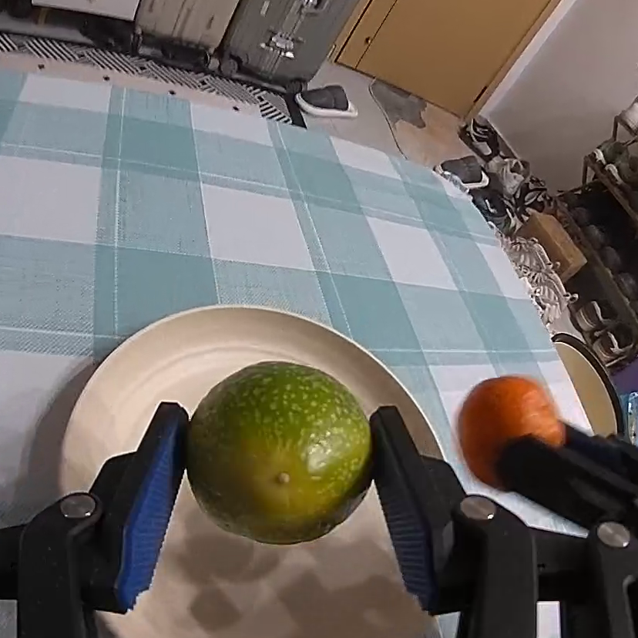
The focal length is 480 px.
> Compute the norm of the vector from the cream plate at [135, 395] to the speckled green fruit at [280, 454].
A: 13.2 centimetres
B: 6.9 centimetres
A
> Looking at the speckled green fruit, how wide is it?
A: 2.3 centimetres
B: 4.3 centimetres
B
> In this picture, how far from the camera is the cream plate?
A: 11.4 centimetres
B: 21.0 centimetres
B
> Let me know the depth of the speckled green fruit.
A: 9.6 centimetres
B: 6.3 centimetres
C: 14.6 centimetres
A
